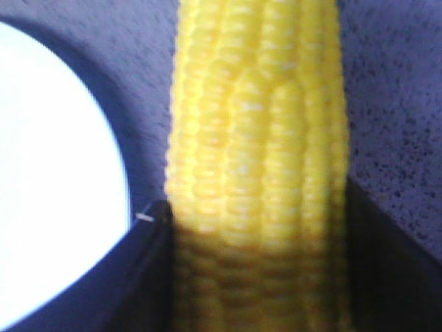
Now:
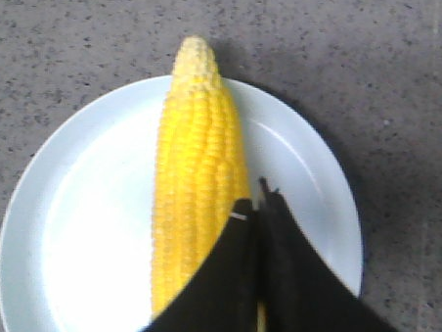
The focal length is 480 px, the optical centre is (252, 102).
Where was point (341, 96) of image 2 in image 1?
[138, 34]
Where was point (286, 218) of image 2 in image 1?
on the gripper
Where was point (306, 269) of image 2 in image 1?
on the gripper
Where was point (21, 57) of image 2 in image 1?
out of view
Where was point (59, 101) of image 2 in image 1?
out of view
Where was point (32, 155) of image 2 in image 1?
out of view
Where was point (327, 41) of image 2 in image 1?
out of view
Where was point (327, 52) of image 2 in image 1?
out of view
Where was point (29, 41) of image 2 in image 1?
out of view
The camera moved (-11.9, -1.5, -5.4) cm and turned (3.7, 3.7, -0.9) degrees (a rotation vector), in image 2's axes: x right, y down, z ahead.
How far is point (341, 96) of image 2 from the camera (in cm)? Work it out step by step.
In image 1: (138, 34)
Lens distortion: small
Without the rotation = (138, 34) rotated by (-3.7, -3.7, 0.9) degrees = (107, 62)
Disparity in x = 107 - 341 = -234 px
Pixels from centre = 107 - 252 = -145 px
Depth = (focal length × move right - pixels from centre × move ahead) / disparity = (480 × (-11.9) - (-145) × (-5.4)) / (-234) = (-5712 - 783) / (-234) = -6495 / (-234) = 27.8 cm
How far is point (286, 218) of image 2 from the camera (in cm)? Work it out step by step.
In image 1: it moves with the camera, so can't triangulate
Depth ≈ 10.0 cm
